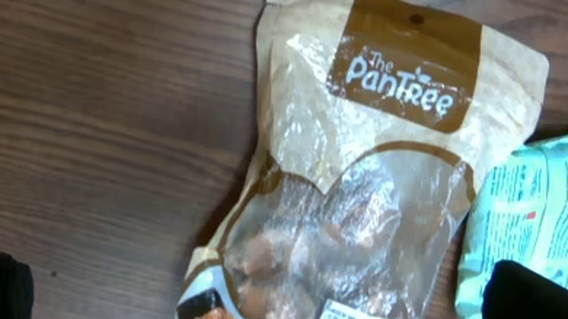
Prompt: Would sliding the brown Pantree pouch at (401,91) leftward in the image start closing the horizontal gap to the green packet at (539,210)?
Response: no

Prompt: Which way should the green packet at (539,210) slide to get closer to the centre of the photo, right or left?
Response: left

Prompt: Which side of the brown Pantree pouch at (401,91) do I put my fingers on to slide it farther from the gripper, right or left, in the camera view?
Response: left

